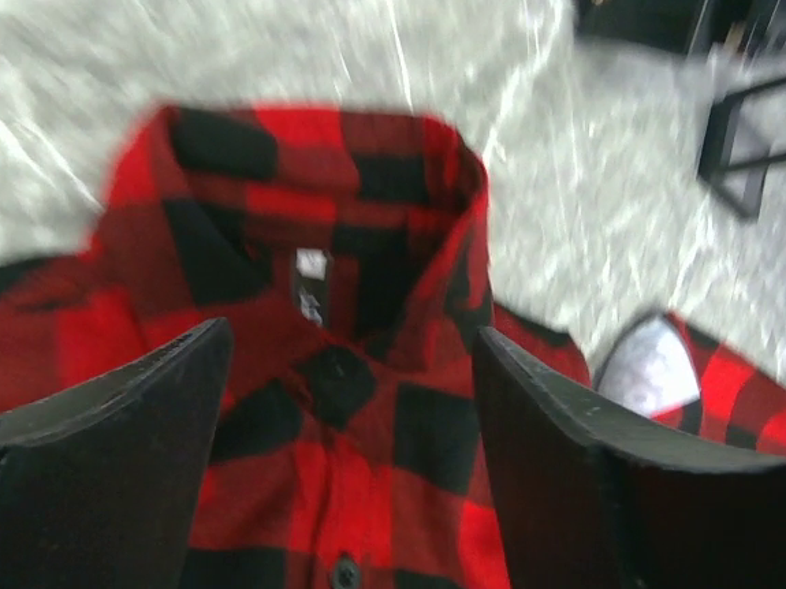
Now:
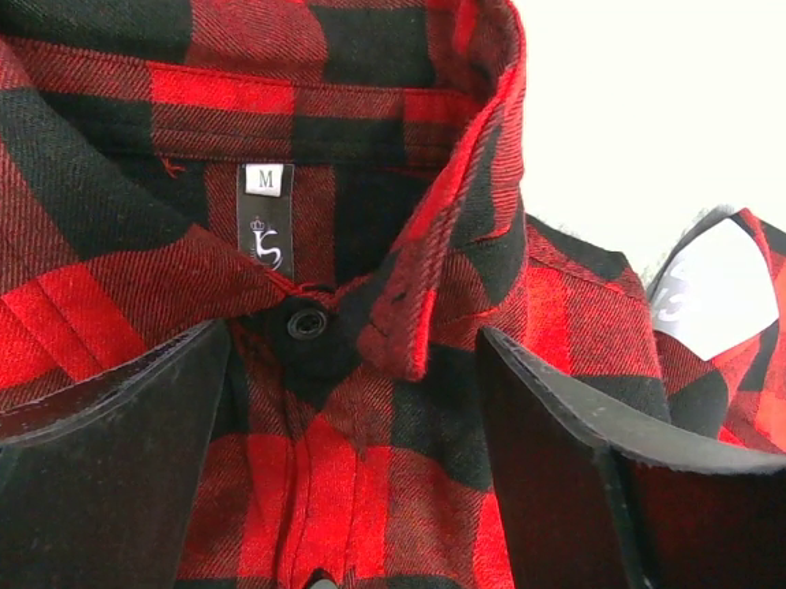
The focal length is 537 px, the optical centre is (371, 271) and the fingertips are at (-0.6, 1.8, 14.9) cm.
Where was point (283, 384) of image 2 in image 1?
[316, 413]
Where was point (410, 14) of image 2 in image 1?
[413, 160]
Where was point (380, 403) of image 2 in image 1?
[385, 432]
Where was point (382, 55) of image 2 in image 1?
[394, 186]
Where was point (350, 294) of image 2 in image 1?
[370, 343]
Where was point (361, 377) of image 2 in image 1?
[372, 411]
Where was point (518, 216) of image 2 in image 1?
[487, 296]
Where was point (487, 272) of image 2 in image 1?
[465, 332]
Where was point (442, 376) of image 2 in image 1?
[430, 412]
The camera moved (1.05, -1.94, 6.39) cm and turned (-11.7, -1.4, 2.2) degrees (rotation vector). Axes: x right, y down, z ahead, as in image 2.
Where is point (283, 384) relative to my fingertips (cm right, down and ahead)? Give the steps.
Same point in image 1: (316, 413)
Lens distortion: small
Corrected for the turn = (316, 413) rotated by (11.7, 1.4, -2.2) degrees = (334, 302)
Disparity in y = 302 - 384 = -82 px
Pixels from centre = 302 - 271 = 31 px
Depth = (focal length · move down - pixels from centre · move ahead) / disparity = (537 · (-1.94) - 31 · 6.39) / (-82) = (-1041.78 - 198.09) / (-82) = -1239.87 / (-82) = 15.1 cm
Right of the camera = (x - centre x) · depth / focal length = (283 - 371) · 15.1 / 537 = -2.5 cm
Down from the camera = (y - centre y) · depth / focal length = (384 - 271) · 15.1 / 537 = 3.2 cm
From the fingertips = (right, down, depth) - fingertips = (-2.5, 3.2, 15.1) - (-0.6, 1.8, 14.9) = (-1.9, 1.4, 0.2) cm
Between the fingers? maybe
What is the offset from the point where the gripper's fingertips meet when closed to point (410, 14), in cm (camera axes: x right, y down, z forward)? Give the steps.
Same point in image 1: (413, 160)
Lens distortion: small, but the shift is too small to rely on once the turn is undone
Depth by eye ≈ 14.5 cm
Right of the camera = (x - centre x) · depth / focal length = (410 - 371) · 14.5 / 537 = 1.1 cm
Down from the camera = (y - centre y) · depth / focal length = (14 - 271) · 14.5 / 537 = -6.9 cm
From the fingertips = (right, down, depth) - fingertips = (1.1, -6.9, 14.5) - (-0.6, 1.8, 14.9) = (1.7, -8.7, -0.4) cm
Between the fingers? no
